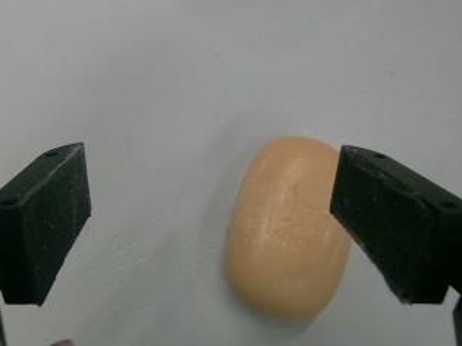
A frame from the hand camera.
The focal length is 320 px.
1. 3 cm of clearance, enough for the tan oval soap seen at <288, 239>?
No
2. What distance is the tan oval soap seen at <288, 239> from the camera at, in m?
0.145 m
